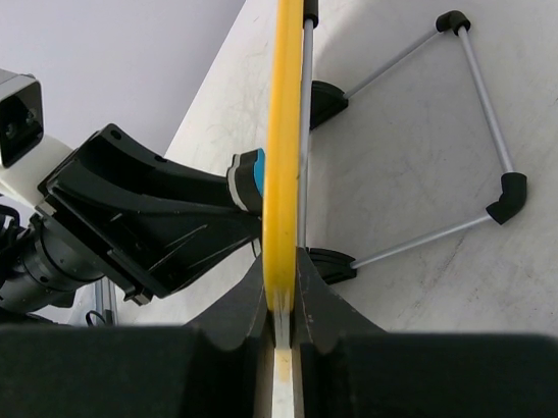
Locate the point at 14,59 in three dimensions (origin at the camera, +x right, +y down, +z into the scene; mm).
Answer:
(-413, -233, 624)

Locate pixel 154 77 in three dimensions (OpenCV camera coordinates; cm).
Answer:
(-22.2, -23.4, 71.3)

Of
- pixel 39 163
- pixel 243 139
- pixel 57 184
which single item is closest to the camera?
pixel 57 184

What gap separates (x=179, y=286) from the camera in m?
0.256

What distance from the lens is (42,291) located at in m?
0.279

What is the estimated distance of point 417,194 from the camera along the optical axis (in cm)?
23.9

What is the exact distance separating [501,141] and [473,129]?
20 mm

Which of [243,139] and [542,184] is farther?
[243,139]

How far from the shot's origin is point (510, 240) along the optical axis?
0.185m

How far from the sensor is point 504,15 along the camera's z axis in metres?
0.233

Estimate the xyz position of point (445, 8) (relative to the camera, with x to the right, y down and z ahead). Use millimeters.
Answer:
(117, -141, 276)

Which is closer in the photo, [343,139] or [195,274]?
[195,274]

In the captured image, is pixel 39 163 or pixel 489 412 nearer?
pixel 489 412

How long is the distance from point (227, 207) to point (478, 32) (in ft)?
0.628

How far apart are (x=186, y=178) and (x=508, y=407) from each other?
256 mm

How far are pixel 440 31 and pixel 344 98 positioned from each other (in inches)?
3.40

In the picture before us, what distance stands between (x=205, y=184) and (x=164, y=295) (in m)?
0.077

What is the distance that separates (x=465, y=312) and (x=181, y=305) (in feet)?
1.088

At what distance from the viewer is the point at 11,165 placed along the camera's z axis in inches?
8.75

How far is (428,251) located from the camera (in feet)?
0.717

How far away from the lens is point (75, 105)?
0.683m

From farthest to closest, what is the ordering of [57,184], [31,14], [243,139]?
[31,14], [243,139], [57,184]

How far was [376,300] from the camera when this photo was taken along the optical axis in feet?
0.772
